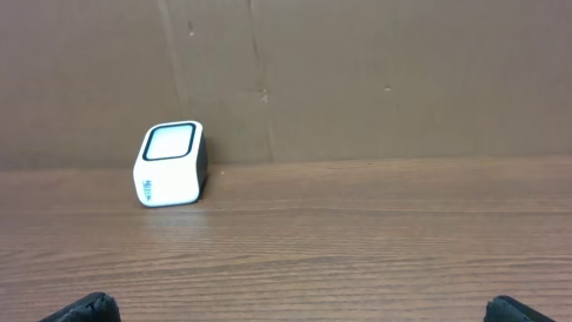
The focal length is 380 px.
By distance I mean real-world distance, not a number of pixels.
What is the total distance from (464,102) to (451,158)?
88mm

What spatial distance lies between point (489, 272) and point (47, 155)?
2.551 ft

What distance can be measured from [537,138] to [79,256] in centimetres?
64.0

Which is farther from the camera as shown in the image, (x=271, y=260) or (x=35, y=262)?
(x=35, y=262)

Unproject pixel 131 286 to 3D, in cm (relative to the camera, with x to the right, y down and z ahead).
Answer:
(-16.1, 13.1, 40.0)

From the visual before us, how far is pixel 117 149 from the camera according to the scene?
71.5cm

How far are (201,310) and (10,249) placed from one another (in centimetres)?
31.1

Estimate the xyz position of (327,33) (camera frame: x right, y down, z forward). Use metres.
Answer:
(0.061, -0.184, 0.554)

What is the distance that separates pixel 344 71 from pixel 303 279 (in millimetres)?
325

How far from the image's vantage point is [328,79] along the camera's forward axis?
1.898 ft

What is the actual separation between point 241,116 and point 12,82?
0.431 m

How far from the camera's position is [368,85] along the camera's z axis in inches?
22.41

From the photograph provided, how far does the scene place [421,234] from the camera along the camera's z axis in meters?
0.415

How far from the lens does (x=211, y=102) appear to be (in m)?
0.637

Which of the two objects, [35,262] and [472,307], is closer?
[472,307]

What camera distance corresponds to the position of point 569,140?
53.6 centimetres

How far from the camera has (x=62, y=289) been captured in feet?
1.340

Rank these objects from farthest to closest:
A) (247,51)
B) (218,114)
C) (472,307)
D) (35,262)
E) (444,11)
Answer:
1. (218,114)
2. (247,51)
3. (444,11)
4. (35,262)
5. (472,307)

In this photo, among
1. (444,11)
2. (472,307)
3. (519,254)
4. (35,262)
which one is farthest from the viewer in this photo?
(444,11)

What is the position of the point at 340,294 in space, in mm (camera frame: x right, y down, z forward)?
(51, 124, 348)

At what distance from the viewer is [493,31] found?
504 mm

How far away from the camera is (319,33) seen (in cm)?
55.6
